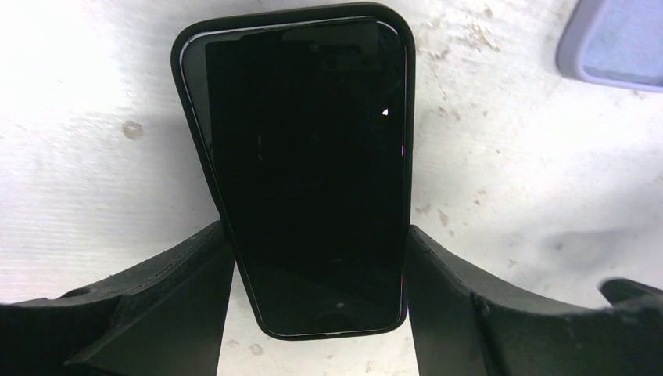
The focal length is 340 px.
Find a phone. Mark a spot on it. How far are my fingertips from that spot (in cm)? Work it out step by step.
Where the fingertips would meet: at (318, 230), depth ≈ 14.9 cm
Phone: at (295, 77), depth ≈ 10.5 cm
Ahead = object depth - fingertip depth = 10.5 - 14.9 = -4.4 cm
Right of the fingertips ≈ -0.5 cm
Down from the fingertips ≈ -5.2 cm
Total distance = √(ahead² + right² + down²) = √((-4.4)² + (-0.5)² + (-5.2)²) = 6.8 cm
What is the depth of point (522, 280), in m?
0.24
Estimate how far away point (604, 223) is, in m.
0.23
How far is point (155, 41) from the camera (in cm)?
10.7
